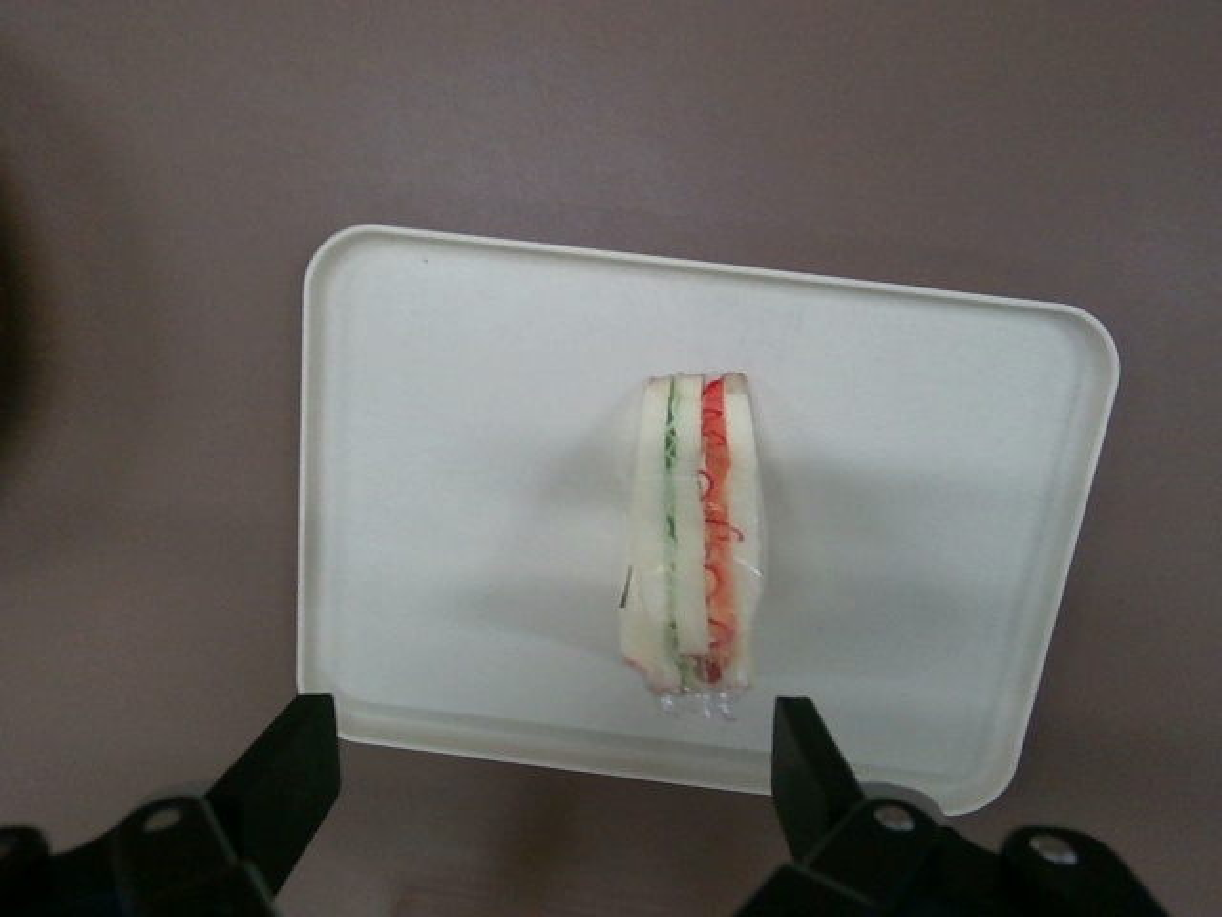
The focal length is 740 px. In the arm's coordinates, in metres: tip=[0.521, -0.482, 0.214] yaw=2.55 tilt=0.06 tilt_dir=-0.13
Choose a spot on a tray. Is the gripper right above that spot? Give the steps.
Tray: pixel (930, 421)
Spot straight below the gripper: (611, 494)
Gap right in the image ≈ 0.153 m
Gap up in the image ≈ 0.036 m
Image right, in the arm's axes = (cos(yaw), sin(yaw)) = (cos(2.55), sin(2.55)) = (-0.830, 0.558)
Image up, in the arm's axes = (-sin(yaw), cos(yaw)) = (-0.558, -0.830)
Move = gap right × image right + gap up × image up = 0.153 × (-0.830, 0.558) + 0.036 × (-0.558, -0.830) = (-0.147, 0.055) m
New position = tip + move = (0.521, -0.482) + (-0.147, 0.055) = (0.374, -0.427) m
Length of the move = √((-0.147)² + 0.055²) = 0.157 m
Lined up (within 0.02 m)? 0.157 ≥ 0.02, so no
